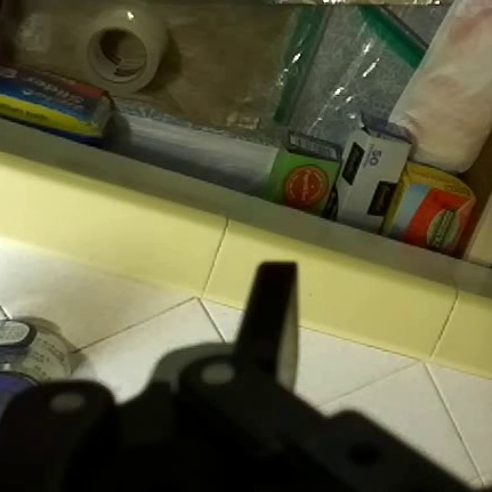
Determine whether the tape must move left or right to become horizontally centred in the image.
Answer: Right.
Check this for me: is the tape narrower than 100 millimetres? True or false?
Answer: True.
